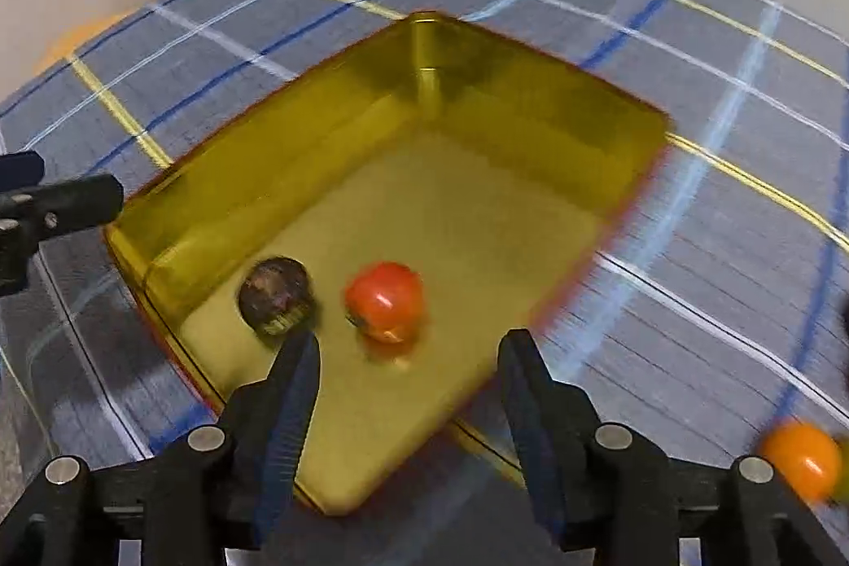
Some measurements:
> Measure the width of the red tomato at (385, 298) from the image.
3.2 cm.
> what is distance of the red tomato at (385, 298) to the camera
19.5 cm.
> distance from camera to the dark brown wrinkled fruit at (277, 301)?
20.3 cm.
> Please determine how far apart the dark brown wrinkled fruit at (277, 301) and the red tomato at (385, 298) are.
4.7 cm.
